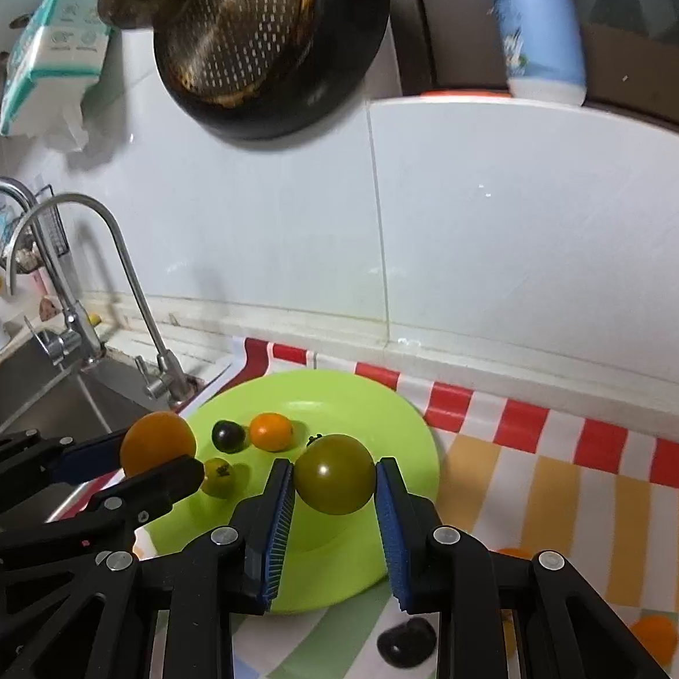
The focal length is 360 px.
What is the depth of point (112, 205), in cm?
40.0
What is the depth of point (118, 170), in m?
0.35
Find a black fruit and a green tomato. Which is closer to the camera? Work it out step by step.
Black fruit: at (407, 644), depth ≈ 13.5 cm
Green tomato: at (333, 477), depth ≈ 11.1 cm
Compare the depths: 11.1 < 13.5
Closer: green tomato
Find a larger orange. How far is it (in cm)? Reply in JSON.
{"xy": [160, 438], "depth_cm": 14.3}
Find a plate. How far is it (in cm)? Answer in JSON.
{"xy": [333, 557], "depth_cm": 19.3}
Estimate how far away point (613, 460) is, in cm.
21.3
